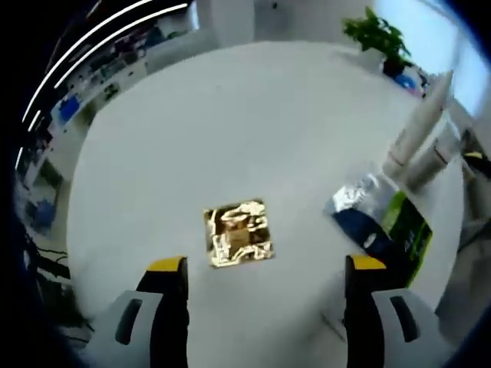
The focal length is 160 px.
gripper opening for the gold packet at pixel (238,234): 6.5 cm
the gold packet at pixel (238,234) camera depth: 15.5 cm
